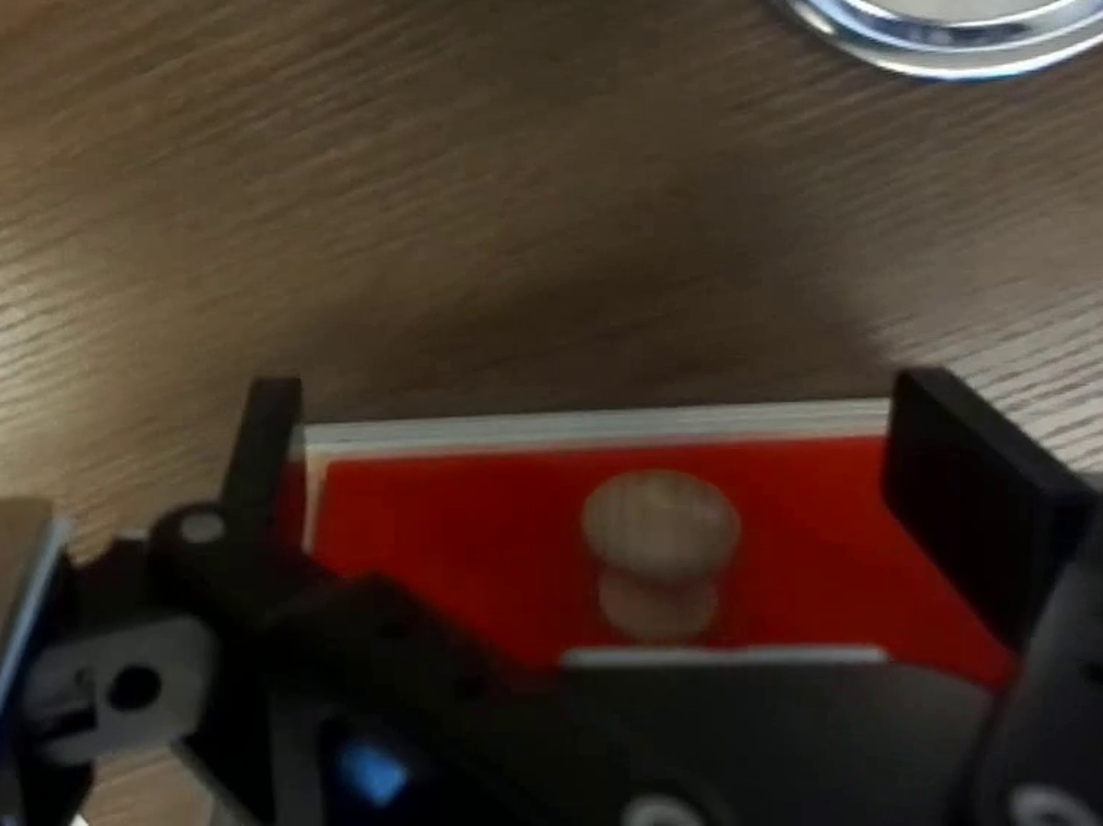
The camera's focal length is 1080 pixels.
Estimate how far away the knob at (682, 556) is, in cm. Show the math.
True size ≈ 2.2 cm
Edge pixels: (589, 556), (734, 556)
Size in the image = 734 − 589 = 145 px
Depth = focal length × true size / size in the image = 1080 × 2.2 / 145 = 16.4 cm
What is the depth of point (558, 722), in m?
0.078
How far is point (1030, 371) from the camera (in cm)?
21.3
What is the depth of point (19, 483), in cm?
23.4
